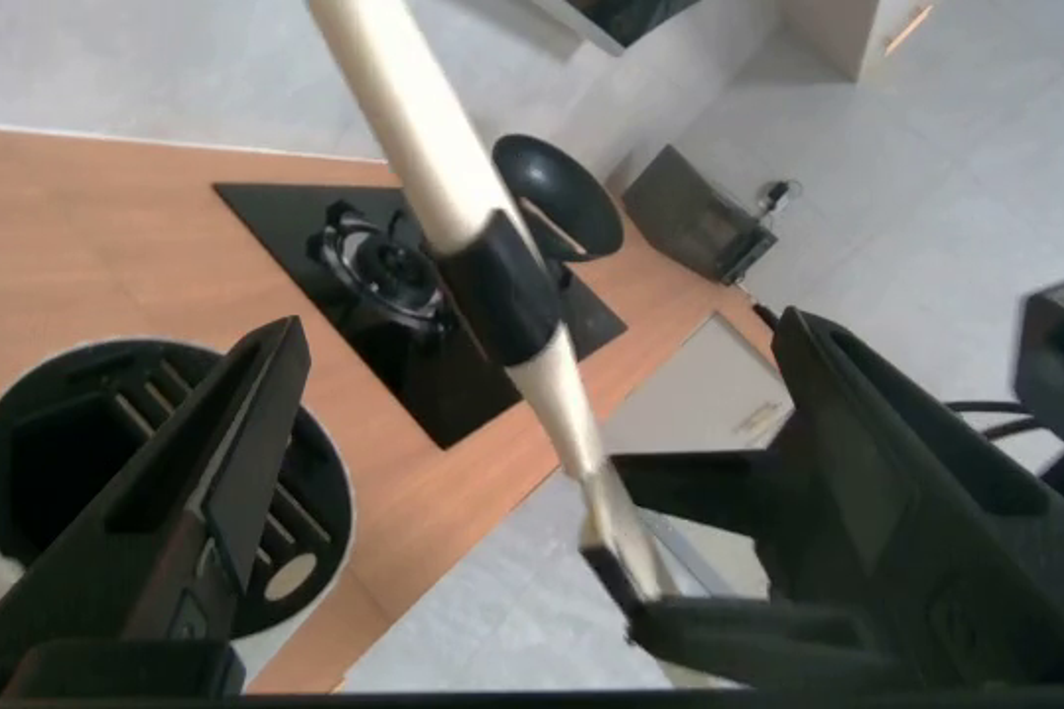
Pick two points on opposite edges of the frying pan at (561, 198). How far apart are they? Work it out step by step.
Actual span: about 24.8 cm
Endpoints: (530, 136), (592, 259)
Span in the image = sqrt((592 - 530)^2 + (259 - 136)^2) = 138 px
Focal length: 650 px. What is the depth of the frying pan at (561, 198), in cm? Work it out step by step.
Depth = focal length * actual span / span in the image = 650 * 24.8 / 138 = 116.8 cm
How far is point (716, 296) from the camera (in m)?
1.89
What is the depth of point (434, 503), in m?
0.61
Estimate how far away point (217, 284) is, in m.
0.63
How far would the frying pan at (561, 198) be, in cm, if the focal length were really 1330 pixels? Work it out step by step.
Depth = focal length * actual span / span in the image = 1330 * 24.8 / 138 = 239.0 cm
